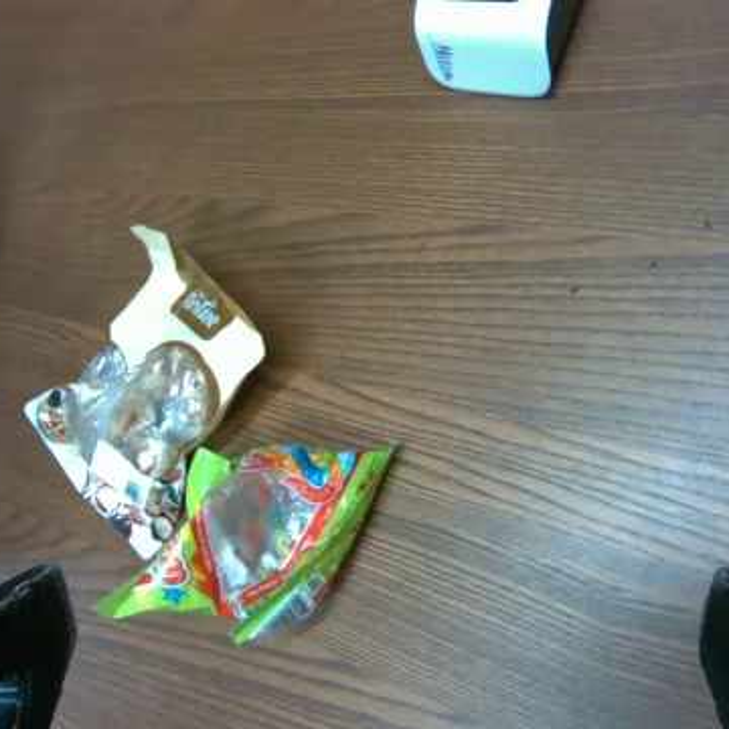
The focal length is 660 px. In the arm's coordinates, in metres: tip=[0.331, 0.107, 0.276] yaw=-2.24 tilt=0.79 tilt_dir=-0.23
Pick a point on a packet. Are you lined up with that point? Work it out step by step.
Packet: at (120, 424)
Where the gripper would land, going straight down: (595, 558)
Error right in the image ≈ -0.314 m
Error up in the image ≈ 0.089 m
Image right, in the arm's axes = (cos(yaw), sin(yaw)) = (cos(-2.24), sin(-2.24)) = (-0.620, -0.784)
Image up, in the arm's axes = (-sin(yaw), cos(yaw)) = (0.784, -0.620)
Move = error right × image right + error up × image up = -0.314 × (-0.620, -0.784) + 0.089 × (0.784, -0.620) = (0.264, 0.191) m
New position = tip + move = (0.331, 0.107) + (0.264, 0.191) = (0.595, 0.298) m
Distance to move = √(0.264² + 0.191²) = 0.326 m
Lined up (within 0.02 m)? 0.326 ≥ 0.02, so no
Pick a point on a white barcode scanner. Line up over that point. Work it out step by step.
White barcode scanner: at (495, 41)
Where the gripper would land, going straight down: (595, 558)
Error right in the image ≈ -0.028 m
Error up in the image ≈ 0.300 m
Image right, in the arm's axes = (cos(yaw), sin(yaw)) = (cos(-2.24), sin(-2.24)) = (-0.620, -0.784)
Image up, in the arm's axes = (-sin(yaw), cos(yaw)) = (0.784, -0.620)
Move = error right × image right + error up × image up = -0.028 × (-0.620, -0.784) + 0.300 × (0.784, -0.620) = (0.253, -0.164) m
New position = tip + move = (0.331, 0.107) + (0.253, -0.164) = (0.584, -0.057) m
Distance to move = √(0.253² + (-0.164)²) = 0.302 m
Already lined up (within 0.02 m)? 0.302 ≥ 0.02, so no
